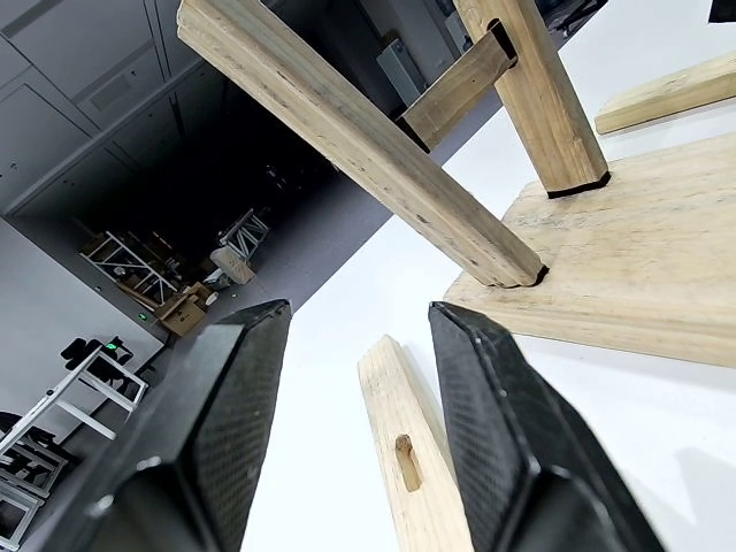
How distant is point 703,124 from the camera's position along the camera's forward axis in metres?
0.242

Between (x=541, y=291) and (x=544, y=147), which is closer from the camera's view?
(x=541, y=291)

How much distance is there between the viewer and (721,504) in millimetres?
106

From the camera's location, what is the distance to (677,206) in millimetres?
175

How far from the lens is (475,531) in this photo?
0.222 ft

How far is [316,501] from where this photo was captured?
221 mm

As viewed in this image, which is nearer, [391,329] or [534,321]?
[534,321]

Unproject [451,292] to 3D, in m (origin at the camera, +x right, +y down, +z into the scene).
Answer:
(0.060, -0.001, 0.249)

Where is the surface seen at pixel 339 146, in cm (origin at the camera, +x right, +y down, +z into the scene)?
(-1.3, -6.9, 16.3)

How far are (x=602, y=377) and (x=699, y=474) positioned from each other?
2.04 inches

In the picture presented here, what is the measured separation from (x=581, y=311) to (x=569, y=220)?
0.268 feet

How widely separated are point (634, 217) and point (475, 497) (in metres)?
0.190

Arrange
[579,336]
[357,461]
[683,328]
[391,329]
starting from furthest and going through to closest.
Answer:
[391,329], [357,461], [579,336], [683,328]

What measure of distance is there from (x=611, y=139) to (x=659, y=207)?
0.164 meters

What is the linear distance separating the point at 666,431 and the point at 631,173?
0.530ft

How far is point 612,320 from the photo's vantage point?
156 mm

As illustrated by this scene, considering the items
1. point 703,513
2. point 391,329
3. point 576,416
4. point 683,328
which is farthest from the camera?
point 391,329

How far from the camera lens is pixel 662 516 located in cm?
11.4

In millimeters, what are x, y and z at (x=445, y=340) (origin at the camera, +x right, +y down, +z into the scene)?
(20, 12, 88)

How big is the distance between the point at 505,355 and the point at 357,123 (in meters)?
0.129

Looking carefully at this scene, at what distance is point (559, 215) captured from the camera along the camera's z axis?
232 mm

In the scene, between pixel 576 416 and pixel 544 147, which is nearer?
pixel 576 416

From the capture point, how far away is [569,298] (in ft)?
0.576
